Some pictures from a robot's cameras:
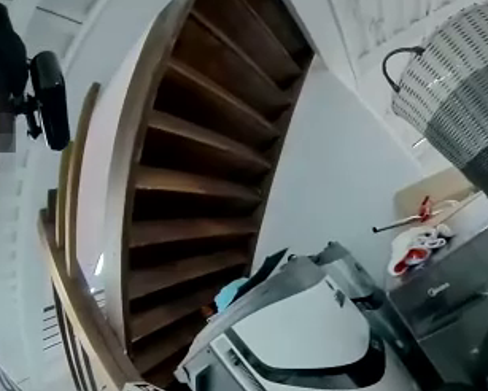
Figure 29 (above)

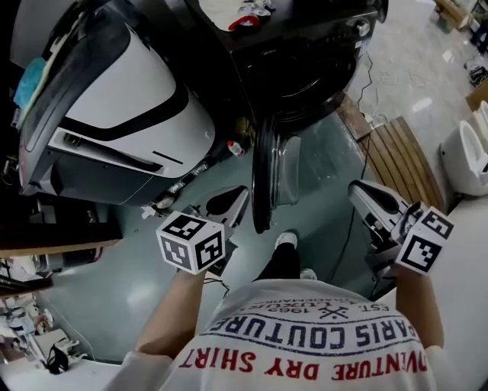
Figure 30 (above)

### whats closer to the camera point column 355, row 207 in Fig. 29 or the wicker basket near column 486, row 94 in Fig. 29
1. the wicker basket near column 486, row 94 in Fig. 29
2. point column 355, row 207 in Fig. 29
1

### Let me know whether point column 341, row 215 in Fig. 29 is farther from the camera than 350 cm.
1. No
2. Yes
1

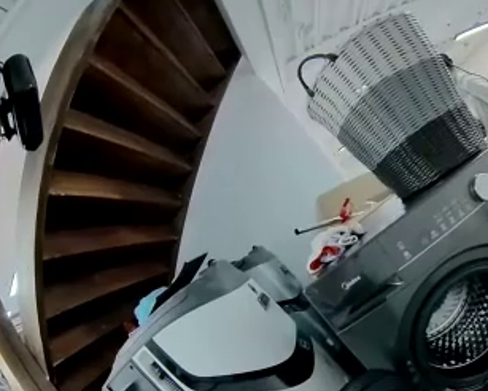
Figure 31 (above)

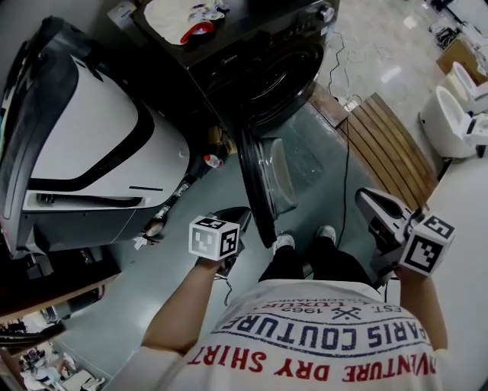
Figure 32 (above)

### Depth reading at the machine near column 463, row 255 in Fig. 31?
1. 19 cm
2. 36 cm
2

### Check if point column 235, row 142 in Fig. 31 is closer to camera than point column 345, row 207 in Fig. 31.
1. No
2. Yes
1

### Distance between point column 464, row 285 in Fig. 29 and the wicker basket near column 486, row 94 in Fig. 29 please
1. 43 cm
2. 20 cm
1

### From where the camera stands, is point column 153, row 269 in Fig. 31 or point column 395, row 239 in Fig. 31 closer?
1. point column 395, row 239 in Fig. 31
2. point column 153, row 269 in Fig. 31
1

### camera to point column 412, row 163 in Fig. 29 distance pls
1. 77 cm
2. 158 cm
2

